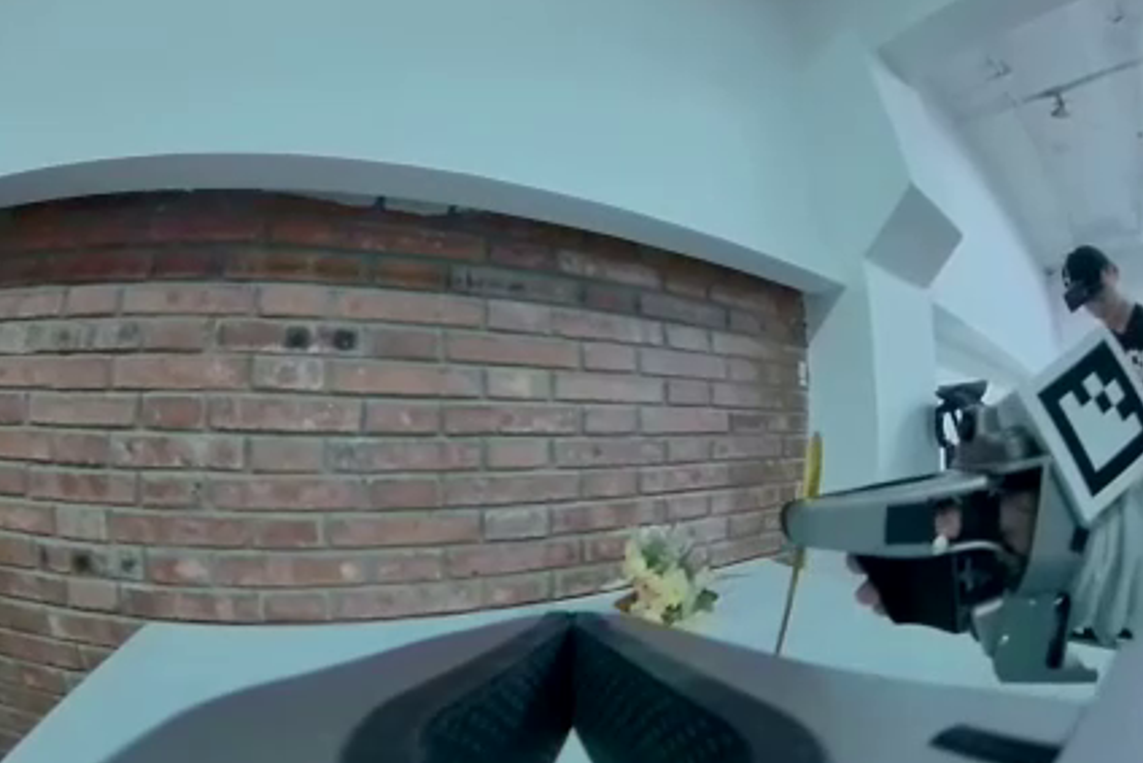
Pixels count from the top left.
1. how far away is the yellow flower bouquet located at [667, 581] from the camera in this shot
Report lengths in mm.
The depth is 559 mm.
